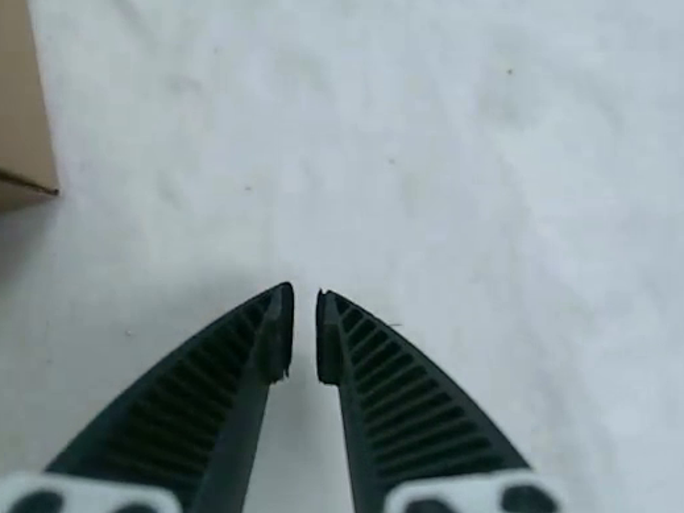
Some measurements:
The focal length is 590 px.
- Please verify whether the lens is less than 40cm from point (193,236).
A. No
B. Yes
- B
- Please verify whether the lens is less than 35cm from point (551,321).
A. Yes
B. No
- A
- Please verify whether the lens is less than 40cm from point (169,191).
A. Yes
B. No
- A
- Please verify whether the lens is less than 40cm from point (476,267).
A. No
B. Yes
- B
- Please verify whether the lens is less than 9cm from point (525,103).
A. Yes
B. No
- B
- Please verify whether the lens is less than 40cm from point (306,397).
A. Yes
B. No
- A
